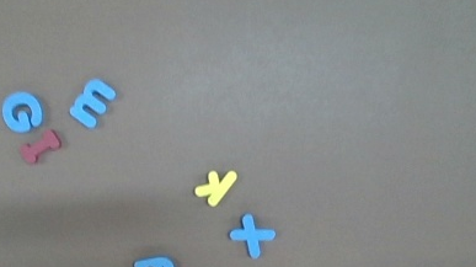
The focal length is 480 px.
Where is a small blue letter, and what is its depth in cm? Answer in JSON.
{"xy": [20, 122], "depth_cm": 38.5}
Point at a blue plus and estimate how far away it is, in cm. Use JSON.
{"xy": [250, 233], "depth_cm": 39.7}
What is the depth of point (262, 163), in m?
0.40
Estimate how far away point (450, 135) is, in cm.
39.6
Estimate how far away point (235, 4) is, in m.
0.38
